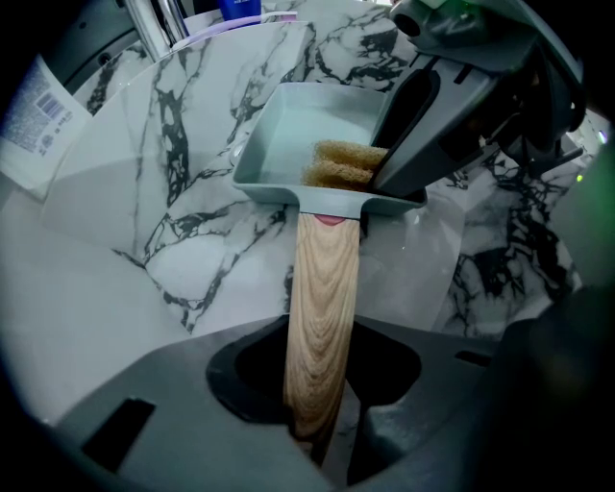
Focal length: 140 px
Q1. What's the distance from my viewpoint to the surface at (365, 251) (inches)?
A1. I'd estimate 4.9 inches.

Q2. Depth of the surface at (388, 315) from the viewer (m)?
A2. Roughly 0.110 metres.

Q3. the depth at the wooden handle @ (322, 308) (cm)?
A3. Estimated at 7.5 centimetres.

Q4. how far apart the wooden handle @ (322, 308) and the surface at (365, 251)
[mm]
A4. About 71 millimetres.

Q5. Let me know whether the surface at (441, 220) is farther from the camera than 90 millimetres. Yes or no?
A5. yes

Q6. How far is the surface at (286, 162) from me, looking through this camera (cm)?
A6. I'd say 14.5 centimetres.

